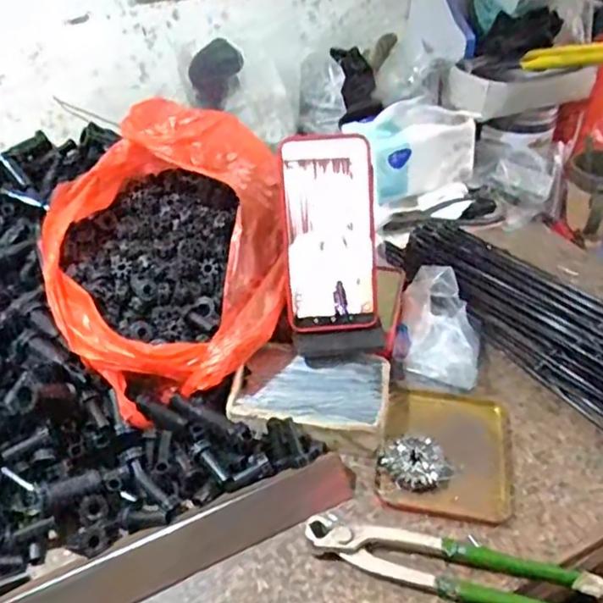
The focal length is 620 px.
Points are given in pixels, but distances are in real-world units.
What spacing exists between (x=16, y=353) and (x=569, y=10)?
34.56 inches

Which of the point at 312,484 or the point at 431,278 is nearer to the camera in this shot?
the point at 312,484

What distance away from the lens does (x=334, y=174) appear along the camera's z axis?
1.727ft

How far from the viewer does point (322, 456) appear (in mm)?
491

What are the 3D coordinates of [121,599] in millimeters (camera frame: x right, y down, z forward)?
(-122, 202, 425)

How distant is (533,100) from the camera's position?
84.3 cm

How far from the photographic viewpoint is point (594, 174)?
791 millimetres

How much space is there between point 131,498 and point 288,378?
15.8 centimetres

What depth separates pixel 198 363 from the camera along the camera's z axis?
1.659 feet

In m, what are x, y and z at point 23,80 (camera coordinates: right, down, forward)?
(-0.318, -0.254, 0.715)

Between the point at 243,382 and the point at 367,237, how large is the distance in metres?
0.165

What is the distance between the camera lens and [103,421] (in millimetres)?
484

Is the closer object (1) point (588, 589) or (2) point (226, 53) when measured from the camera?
(1) point (588, 589)

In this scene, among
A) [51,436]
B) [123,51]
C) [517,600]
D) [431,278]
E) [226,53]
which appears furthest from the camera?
[123,51]

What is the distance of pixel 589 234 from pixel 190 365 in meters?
0.604

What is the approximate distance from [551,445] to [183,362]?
1.028 feet

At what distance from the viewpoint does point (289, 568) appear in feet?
1.444

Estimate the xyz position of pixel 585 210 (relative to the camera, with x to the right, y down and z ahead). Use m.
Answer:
(0.375, -0.120, 0.825)

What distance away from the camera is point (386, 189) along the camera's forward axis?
2.547 feet

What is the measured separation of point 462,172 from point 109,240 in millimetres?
471

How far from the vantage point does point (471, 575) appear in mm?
435

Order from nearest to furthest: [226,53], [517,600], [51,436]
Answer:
[517,600], [51,436], [226,53]

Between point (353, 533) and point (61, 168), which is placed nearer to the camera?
point (353, 533)
